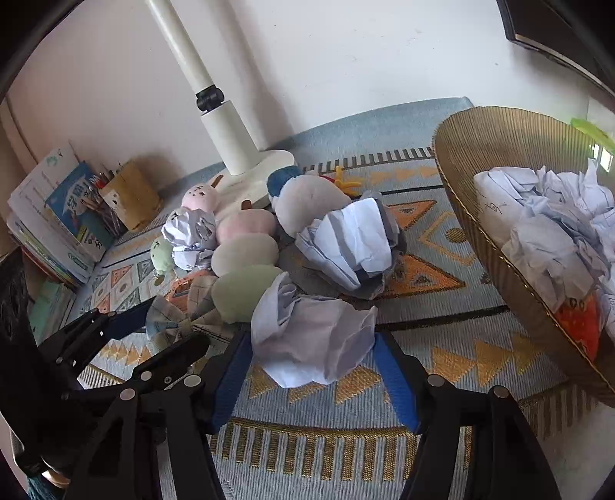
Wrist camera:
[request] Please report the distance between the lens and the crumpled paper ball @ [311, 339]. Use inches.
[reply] 3.9
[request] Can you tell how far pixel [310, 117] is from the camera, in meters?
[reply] 0.295
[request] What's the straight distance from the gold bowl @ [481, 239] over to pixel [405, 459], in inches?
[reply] 4.2
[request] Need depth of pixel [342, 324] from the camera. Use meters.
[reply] 0.103
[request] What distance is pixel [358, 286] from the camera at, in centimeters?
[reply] 12.5
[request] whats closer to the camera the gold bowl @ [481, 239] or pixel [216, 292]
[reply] gold bowl @ [481, 239]
